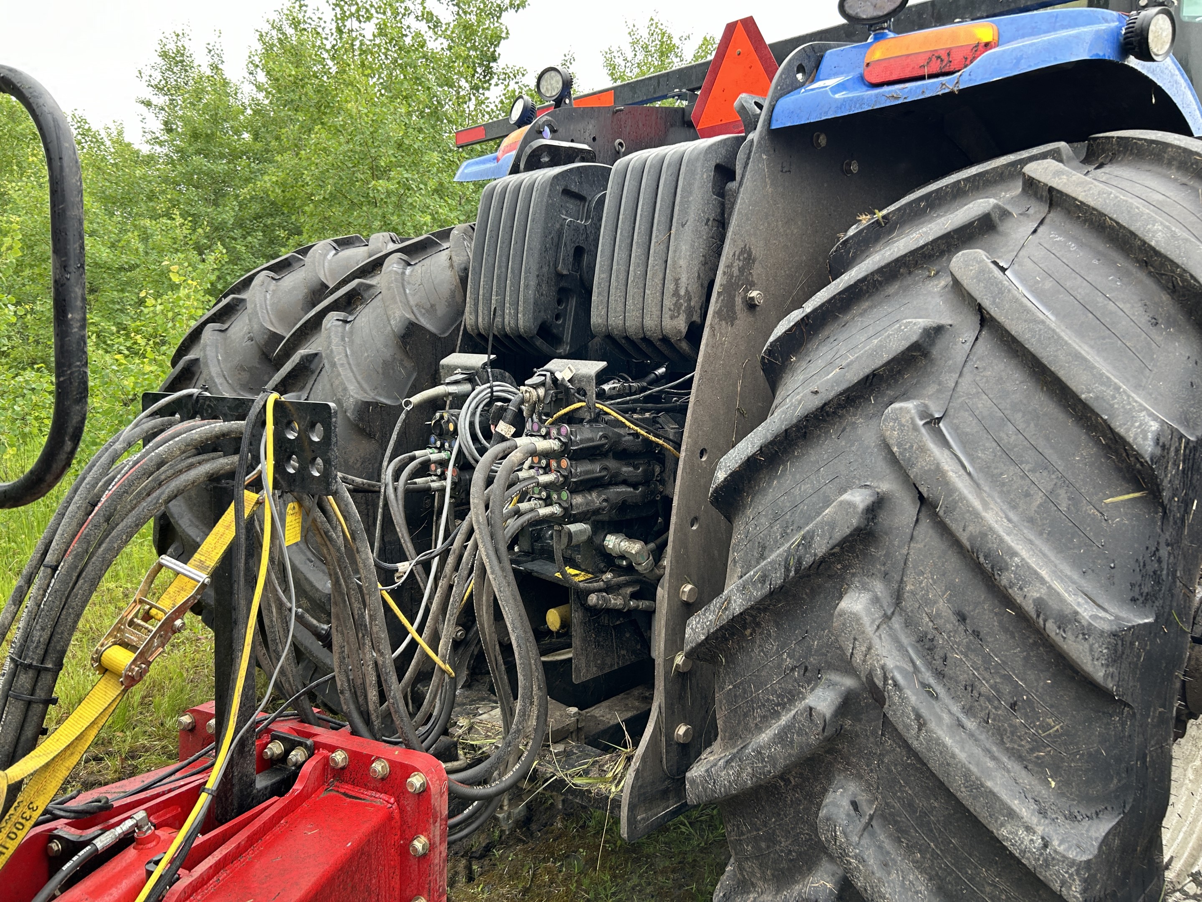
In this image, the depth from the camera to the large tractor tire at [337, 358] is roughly 3.11 metres.
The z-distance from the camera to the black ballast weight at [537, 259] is 2.91 metres.
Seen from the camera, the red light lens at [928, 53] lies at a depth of 2.27 metres.
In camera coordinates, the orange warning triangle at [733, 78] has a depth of 3.45 metres.
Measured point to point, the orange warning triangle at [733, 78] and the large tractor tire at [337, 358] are 1.35 metres apart.
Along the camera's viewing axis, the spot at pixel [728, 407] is 2.43 metres out.
